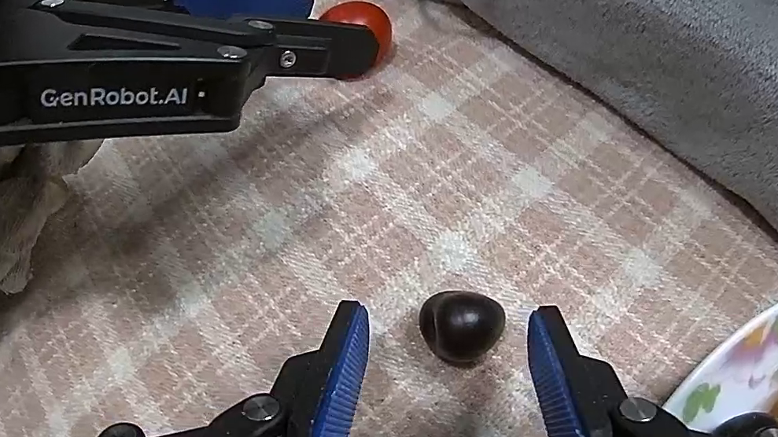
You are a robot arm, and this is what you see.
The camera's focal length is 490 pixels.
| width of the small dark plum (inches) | 1 |
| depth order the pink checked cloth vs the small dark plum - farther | pink checked cloth |
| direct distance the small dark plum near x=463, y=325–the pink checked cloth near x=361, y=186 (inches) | 3 |
